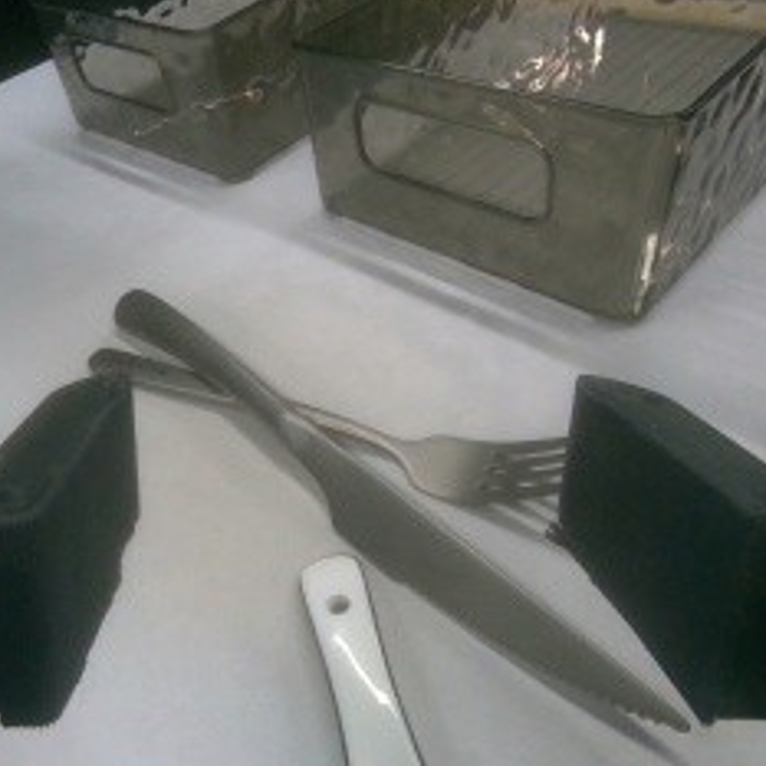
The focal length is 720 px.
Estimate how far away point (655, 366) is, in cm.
23.2
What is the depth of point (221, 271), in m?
0.31
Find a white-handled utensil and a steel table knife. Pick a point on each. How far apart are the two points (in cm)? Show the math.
White-handled utensil: pixel (346, 646), depth ≈ 17.5 cm
Steel table knife: pixel (363, 504), depth ≈ 21.3 cm
Gap across the image ≈ 2.9 cm
Depth gap = 21.3 − 17.5 = 3.8 cm
Distance = √(gap across the image² + depth gap²) = √(2.9² + 3.8²) = 4.8 cm
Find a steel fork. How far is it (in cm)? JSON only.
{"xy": [445, 458], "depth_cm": 22.0}
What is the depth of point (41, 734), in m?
0.18
